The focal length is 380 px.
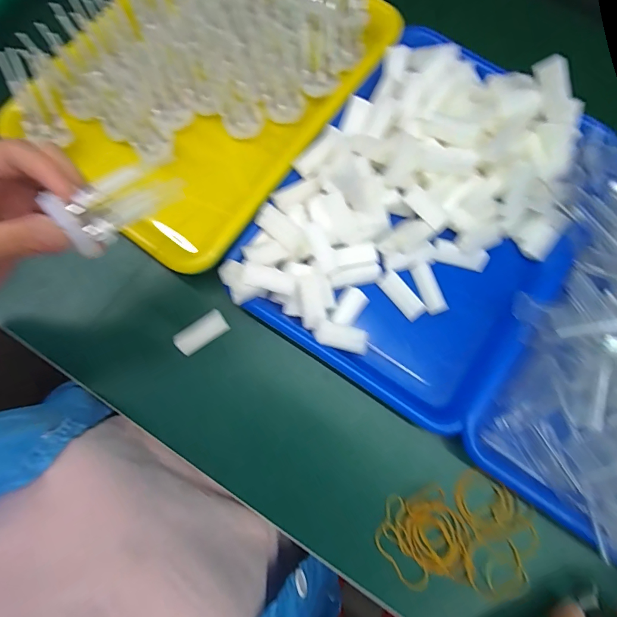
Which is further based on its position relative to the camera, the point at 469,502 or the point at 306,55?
the point at 306,55

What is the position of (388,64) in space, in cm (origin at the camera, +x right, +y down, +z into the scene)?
(7.6, -23.1, 35.9)

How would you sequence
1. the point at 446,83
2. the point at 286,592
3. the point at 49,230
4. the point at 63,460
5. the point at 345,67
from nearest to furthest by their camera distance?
the point at 49,230, the point at 63,460, the point at 286,592, the point at 446,83, the point at 345,67

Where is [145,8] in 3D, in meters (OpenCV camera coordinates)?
(-0.170, -0.314, 0.402)

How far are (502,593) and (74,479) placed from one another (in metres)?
0.33

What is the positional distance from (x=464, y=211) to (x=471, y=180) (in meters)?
0.03

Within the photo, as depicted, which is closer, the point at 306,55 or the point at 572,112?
the point at 572,112

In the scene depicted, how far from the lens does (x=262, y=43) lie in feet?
1.26

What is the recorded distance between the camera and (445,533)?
0.31 m

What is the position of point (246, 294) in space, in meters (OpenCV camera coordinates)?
(-0.051, -0.011, 0.313)

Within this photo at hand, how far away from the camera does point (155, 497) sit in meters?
0.26

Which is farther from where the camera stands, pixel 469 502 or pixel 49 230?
pixel 469 502

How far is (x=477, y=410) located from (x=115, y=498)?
26.8 cm

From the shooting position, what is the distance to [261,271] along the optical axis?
0.31 meters

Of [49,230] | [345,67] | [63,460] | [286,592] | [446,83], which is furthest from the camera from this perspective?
[345,67]

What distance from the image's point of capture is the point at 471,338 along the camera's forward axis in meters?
0.33

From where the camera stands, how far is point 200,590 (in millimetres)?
223

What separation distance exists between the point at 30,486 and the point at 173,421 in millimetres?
148

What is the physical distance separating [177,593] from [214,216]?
27.7cm

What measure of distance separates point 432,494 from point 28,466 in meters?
0.29

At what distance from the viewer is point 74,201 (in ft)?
0.69

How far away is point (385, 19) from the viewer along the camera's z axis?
372 millimetres

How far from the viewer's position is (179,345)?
336 millimetres
